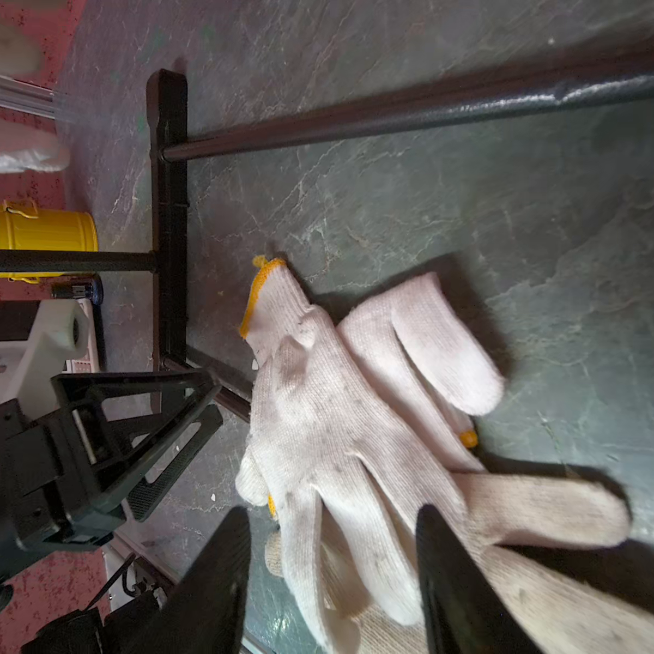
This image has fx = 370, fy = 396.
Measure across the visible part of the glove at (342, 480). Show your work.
Physical size ≈ 20.1 cm
Opposite edges: (249, 300), (416, 622)
Size in pixels = √((416 - 249)² + (622 - 300)²) = 363 px
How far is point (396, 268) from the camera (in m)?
0.198
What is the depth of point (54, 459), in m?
0.166
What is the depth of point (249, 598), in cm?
33.6
